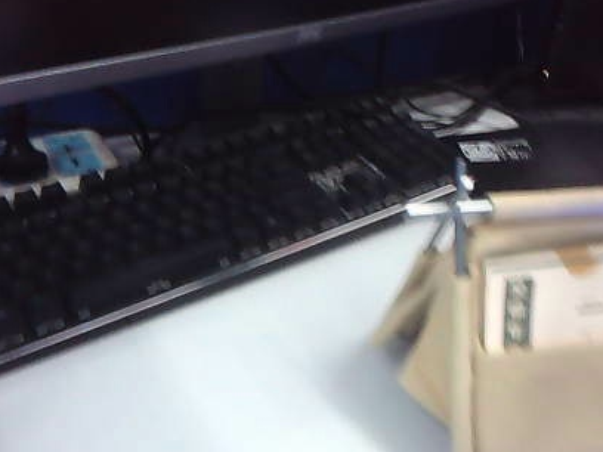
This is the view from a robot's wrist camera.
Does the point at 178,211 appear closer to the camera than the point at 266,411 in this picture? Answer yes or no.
no

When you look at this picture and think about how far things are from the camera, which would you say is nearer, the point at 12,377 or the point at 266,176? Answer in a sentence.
The point at 12,377 is the nearer one.

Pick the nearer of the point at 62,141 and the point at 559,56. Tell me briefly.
Should be the point at 62,141.

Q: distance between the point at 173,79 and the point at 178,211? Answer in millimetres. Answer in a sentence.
They're about 202 mm apart.

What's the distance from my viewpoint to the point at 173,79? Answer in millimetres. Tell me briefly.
Depth: 645 mm.

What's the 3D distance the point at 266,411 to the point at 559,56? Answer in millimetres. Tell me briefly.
Estimated: 523 mm.

